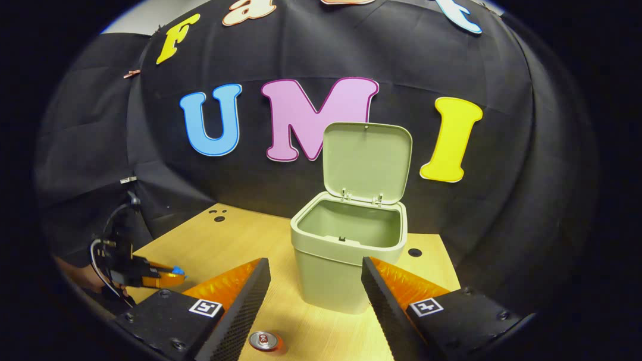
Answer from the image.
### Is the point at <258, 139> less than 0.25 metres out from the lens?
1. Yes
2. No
2

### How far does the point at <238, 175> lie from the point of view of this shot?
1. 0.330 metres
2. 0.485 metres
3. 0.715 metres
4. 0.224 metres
3

